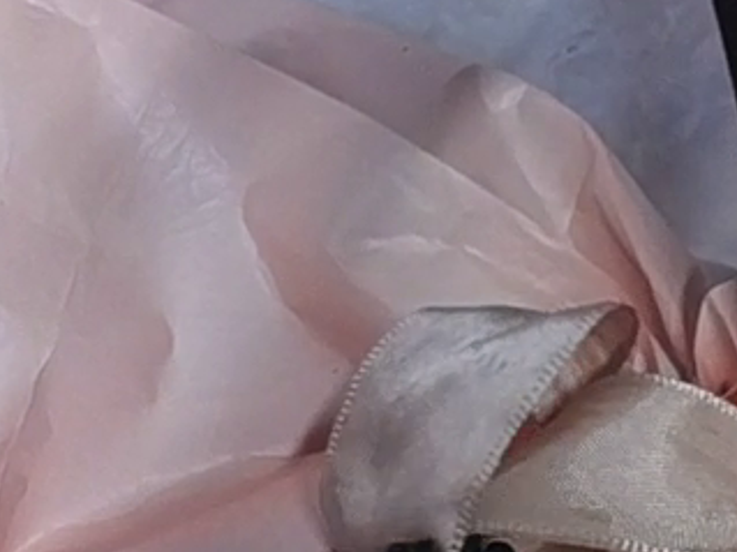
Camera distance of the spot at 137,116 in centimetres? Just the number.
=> 14.0
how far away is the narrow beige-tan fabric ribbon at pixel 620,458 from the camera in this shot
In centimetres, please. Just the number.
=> 9.2
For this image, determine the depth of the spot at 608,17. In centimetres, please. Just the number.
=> 22.2
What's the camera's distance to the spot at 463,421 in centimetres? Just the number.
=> 9.5
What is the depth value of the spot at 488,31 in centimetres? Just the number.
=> 23.8
